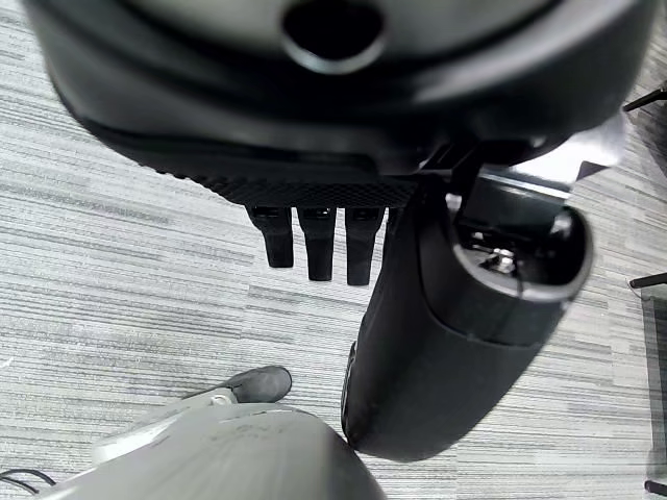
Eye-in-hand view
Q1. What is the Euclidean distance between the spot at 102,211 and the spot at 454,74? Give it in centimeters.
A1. 65.4

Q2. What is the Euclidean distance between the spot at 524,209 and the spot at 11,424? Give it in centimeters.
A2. 71.9

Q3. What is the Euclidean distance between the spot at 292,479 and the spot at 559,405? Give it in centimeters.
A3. 93.0

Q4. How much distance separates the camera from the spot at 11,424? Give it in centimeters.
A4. 46.2

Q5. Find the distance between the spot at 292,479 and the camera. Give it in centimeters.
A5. 7.7

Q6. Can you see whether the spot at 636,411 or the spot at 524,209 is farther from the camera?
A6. spot at 636,411

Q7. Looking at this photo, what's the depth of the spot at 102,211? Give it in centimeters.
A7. 53.3

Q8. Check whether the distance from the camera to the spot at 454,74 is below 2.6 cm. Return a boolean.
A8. False

